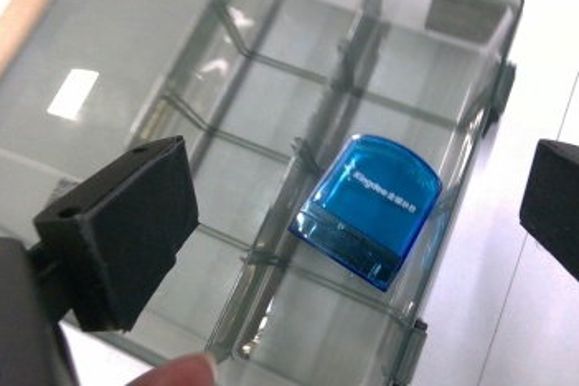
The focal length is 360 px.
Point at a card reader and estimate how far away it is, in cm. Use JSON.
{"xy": [365, 207], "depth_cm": 15.2}
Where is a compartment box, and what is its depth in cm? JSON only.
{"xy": [233, 89], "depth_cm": 19.6}
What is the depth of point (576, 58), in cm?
18.9
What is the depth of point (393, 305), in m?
0.17
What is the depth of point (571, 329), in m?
0.16
